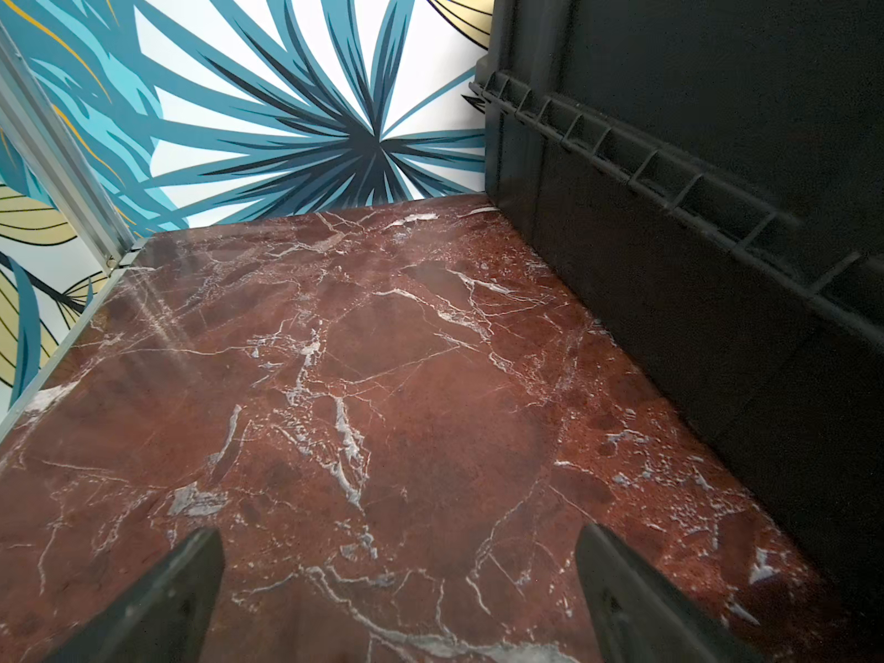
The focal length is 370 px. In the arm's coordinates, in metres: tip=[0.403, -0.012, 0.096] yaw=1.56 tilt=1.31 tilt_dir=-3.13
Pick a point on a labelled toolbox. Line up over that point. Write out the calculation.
Labelled toolbox: pixel (709, 139)
Where the gripper would land: (411, 627)
Gap right in the image ~ 0.127 m
Gap up in the image ~ 0.119 m
Image right, in the arm's axes = (cos(yaw), sin(yaw)) = (cos(1.56), sin(1.56)) = (0.011, 1.000)
Image up, in the arm's axes = (-sin(yaw), cos(yaw)) = (-1.000, 0.011)
Move = gap right * image right + gap up * image up = 0.127 * (0.011, 1.000) + 0.119 * (-1.000, 0.011) = (-0.118, 0.128) m
Target = tip + move = (0.403, -0.012) + (-0.118, 0.128) = (0.285, 0.116) m
Length of the move = sqrt((-0.118)**2 + 0.128**2) = 0.174 m
Lined up to begin with (within 0.02 m)? 0.174 >= 0.02, so no
